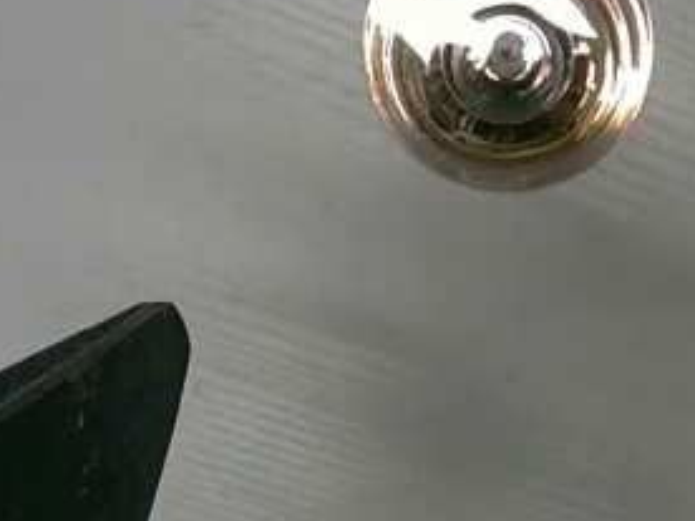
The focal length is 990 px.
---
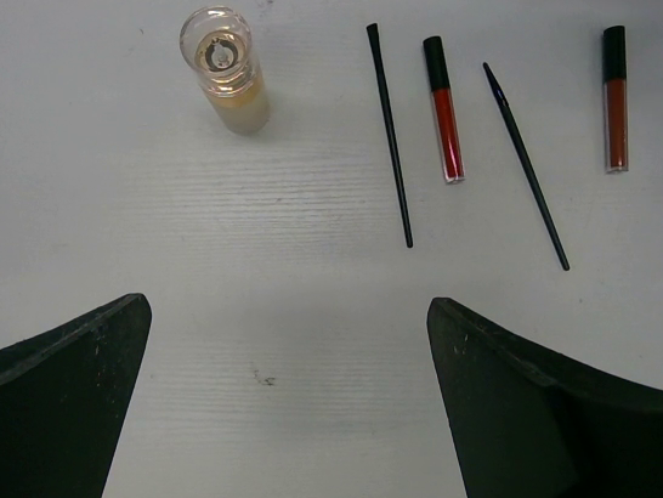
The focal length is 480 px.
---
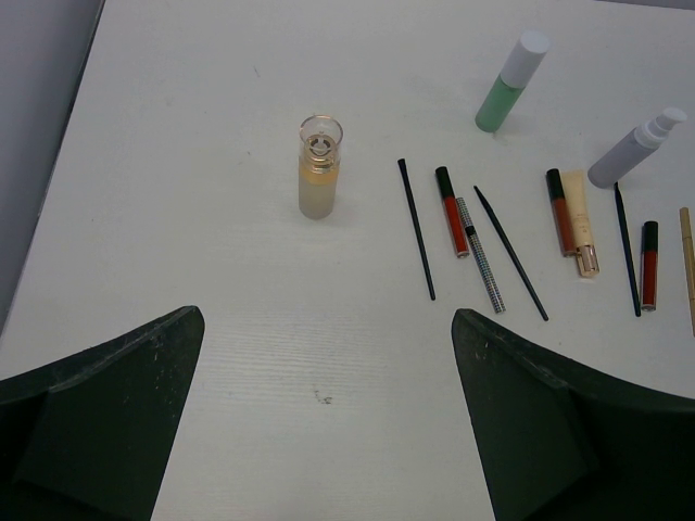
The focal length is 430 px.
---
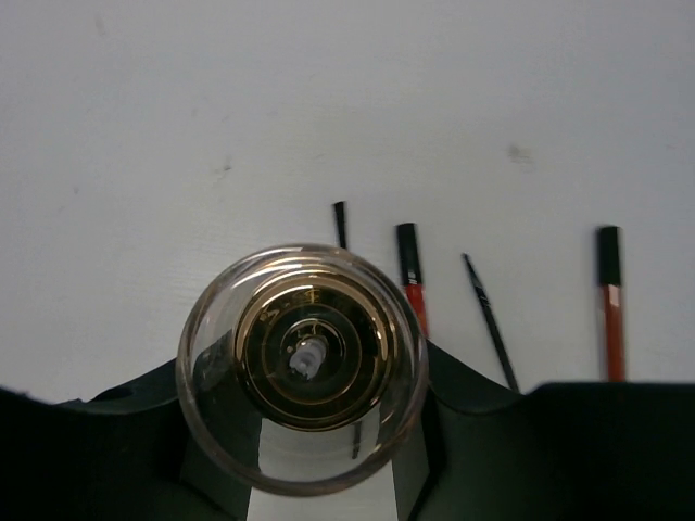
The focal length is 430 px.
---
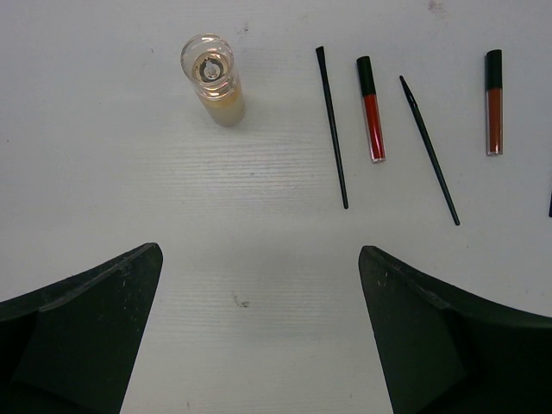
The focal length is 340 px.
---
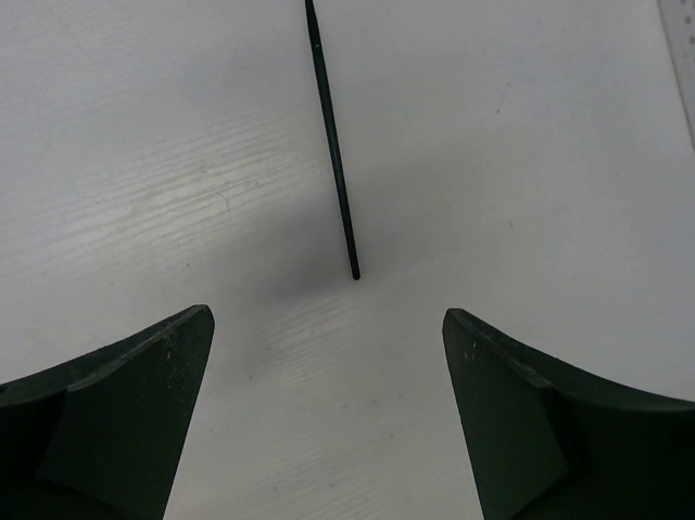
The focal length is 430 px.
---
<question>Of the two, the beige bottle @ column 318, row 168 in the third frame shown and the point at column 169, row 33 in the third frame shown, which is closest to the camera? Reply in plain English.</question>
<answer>The beige bottle @ column 318, row 168 in the third frame shown, by the look of it.</answer>
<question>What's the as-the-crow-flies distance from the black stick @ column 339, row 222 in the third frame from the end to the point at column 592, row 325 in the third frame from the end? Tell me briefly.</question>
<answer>roughly 0.178m</answer>
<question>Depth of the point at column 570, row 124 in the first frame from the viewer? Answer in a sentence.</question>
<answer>It's roughly 0.224m from the lens.</answer>
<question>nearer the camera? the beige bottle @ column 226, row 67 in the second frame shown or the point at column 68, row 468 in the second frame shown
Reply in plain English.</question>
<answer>Going with the point at column 68, row 468 in the second frame shown.</answer>
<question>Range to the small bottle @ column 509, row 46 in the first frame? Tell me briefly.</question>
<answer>Somewhere near 0.224m.</answer>
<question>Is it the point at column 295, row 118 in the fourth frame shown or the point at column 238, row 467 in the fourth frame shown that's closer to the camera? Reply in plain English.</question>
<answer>Going with the point at column 238, row 467 in the fourth frame shown.</answer>
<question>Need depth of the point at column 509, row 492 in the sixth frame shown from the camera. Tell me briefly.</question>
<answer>Around 0.092m.</answer>
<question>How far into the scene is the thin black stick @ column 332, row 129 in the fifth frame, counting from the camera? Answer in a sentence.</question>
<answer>It's about 0.334m away.</answer>
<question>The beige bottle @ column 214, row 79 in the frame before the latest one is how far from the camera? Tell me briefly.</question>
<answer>Maybe 0.231m.</answer>
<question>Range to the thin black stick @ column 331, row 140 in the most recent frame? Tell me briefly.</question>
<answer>Maybe 0.234m.</answer>
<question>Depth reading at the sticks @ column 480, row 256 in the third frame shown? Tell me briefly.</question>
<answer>Somewhere near 0.431m.</answer>
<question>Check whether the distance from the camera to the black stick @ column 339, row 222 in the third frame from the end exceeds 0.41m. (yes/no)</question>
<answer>No</answer>
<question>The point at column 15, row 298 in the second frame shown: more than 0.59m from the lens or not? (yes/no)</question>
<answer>No</answer>
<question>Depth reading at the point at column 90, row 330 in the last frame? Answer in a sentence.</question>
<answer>The camera is 0.227m from the point at column 90, row 330 in the last frame.</answer>
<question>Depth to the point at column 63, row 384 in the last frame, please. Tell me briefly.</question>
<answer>0.078m.</answer>
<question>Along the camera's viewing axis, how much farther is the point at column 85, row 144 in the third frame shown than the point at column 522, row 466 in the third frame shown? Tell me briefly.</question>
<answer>Roughly 0.348m.</answer>
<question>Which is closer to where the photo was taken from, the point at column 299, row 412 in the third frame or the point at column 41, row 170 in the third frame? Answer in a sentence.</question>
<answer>That would be the point at column 299, row 412 in the third frame.</answer>
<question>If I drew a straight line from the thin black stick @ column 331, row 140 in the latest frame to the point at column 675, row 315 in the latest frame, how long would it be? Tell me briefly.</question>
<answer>Roughly 0.265m in a straight line.</answer>
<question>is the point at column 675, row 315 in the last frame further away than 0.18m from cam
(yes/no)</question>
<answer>Yes</answer>
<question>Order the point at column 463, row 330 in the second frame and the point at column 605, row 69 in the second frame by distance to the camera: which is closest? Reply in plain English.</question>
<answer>Looks like the point at column 463, row 330 in the second frame.</answer>
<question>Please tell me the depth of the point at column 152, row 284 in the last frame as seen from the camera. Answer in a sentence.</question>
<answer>I'd estimate 0.229m.</answer>
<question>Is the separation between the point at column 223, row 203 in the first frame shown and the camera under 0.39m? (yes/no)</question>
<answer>Yes</answer>
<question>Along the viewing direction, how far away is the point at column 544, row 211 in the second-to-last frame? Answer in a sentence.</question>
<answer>I'd say 0.340m.</answer>
